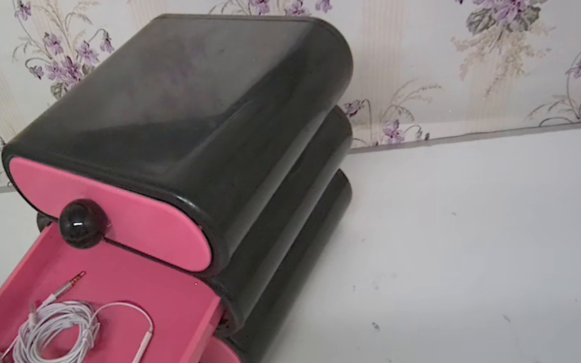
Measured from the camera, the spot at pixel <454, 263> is 44.1 cm away.
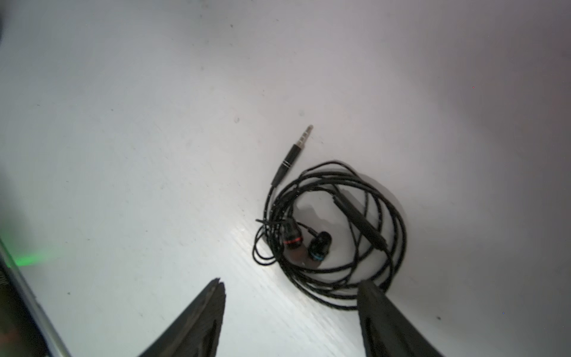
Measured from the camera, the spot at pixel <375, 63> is 11.7 cm away.
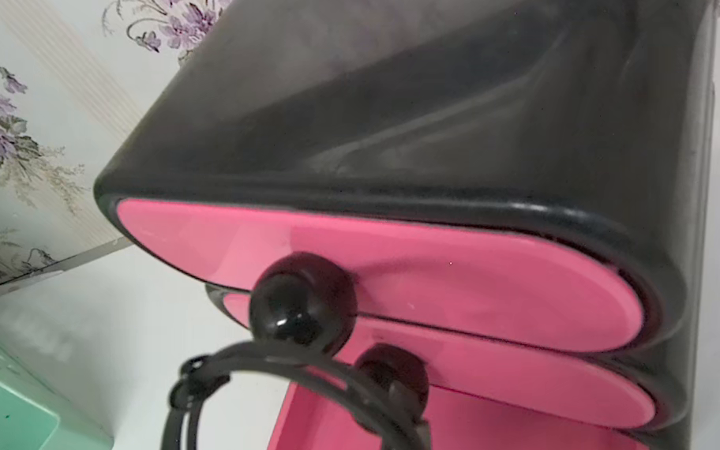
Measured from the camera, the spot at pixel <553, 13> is 13.2 cm away.
